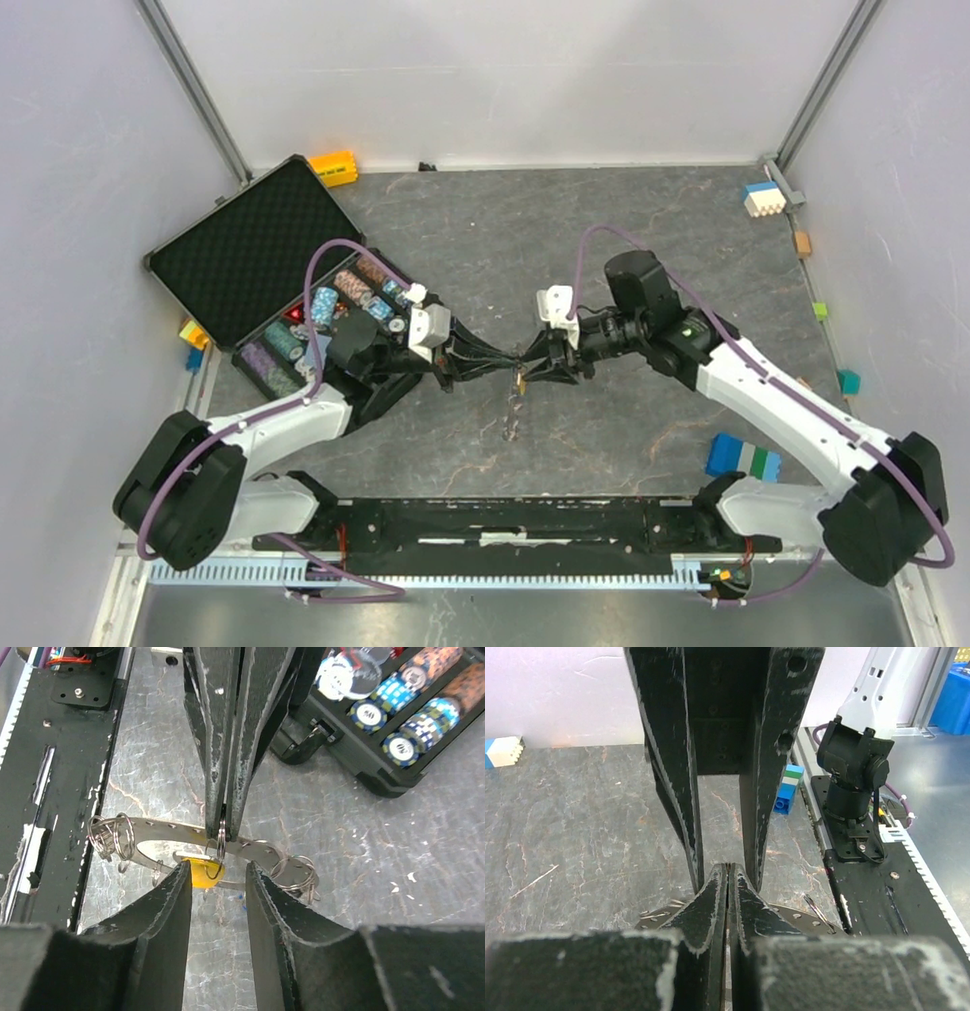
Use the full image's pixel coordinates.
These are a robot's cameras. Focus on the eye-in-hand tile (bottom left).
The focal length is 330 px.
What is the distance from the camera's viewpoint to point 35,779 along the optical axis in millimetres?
351

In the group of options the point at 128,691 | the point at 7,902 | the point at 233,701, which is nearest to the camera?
the point at 233,701

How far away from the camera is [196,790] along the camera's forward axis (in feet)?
1.230

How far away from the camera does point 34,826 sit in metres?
0.337

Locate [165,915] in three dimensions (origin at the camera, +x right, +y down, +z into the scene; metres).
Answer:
(-0.020, 0.023, 0.085)

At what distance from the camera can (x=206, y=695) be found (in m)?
0.109

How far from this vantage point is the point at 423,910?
0.363 meters

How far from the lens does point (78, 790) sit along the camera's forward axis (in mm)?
356

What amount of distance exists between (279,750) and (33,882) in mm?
302

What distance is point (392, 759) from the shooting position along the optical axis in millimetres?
354

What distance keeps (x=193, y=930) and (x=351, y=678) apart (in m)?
0.322

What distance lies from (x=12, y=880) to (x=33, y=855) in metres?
0.031

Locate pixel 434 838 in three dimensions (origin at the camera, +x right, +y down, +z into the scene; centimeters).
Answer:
(22.2, 1.1, 39.1)

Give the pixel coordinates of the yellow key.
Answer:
(203,872)

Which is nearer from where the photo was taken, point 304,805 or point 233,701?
point 233,701

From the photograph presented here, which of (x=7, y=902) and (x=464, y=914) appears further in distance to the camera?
(x=464, y=914)

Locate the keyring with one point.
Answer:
(153, 830)

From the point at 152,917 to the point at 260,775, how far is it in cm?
32.2

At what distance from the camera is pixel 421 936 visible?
0.035 metres
